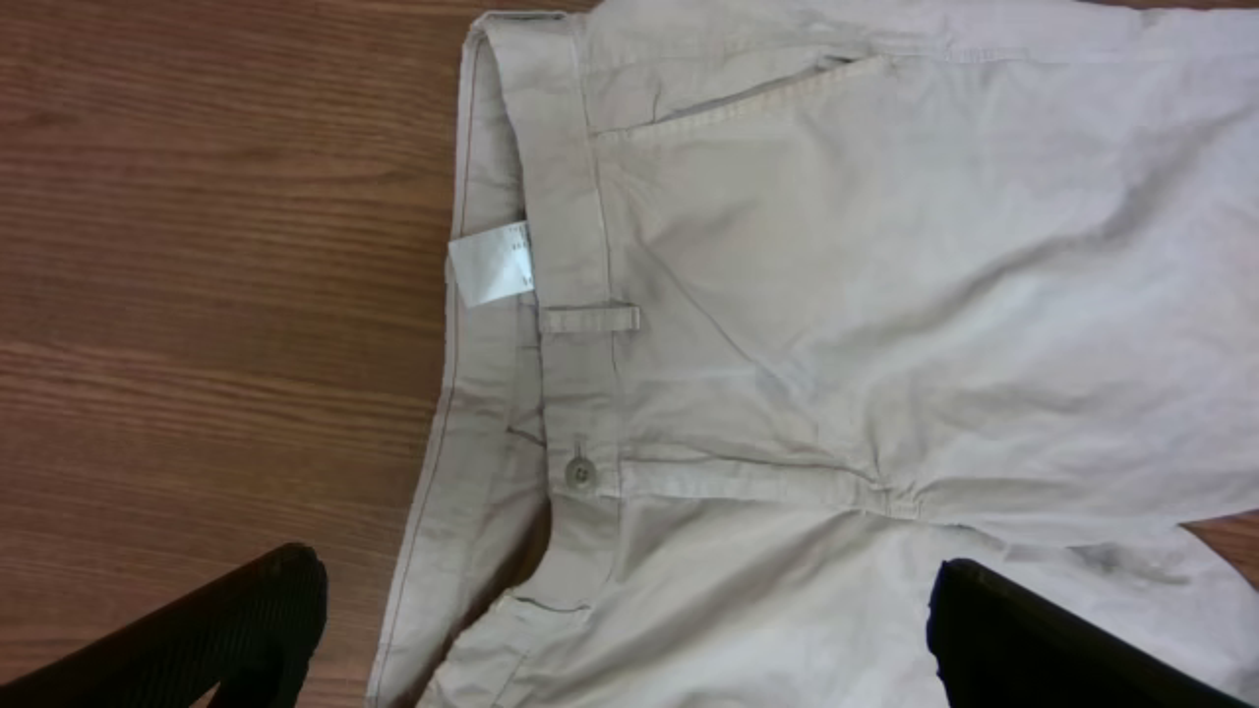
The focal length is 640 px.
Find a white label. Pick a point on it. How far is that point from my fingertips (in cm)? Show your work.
Where the fingertips would meet: pixel (625, 581), depth ≈ 9.5 cm
White label: pixel (492, 258), depth ≈ 35.0 cm
Forward = object depth - fingertip depth = 35.0 - 9.5 = 25.5 cm
Right of the fingertips ≈ -7.5 cm
Down from the fingertips ≈ -8.7 cm
Total distance = sqrt(forward^2 + right^2 + down^2) = sqrt(25.5^2 + (-7.5)^2 + (-8.7)^2) = 28.0 cm
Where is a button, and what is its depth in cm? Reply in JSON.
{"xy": [579, 472], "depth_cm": 36.8}
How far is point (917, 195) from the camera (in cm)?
35.7
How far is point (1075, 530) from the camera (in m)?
0.386
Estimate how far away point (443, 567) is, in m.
0.372
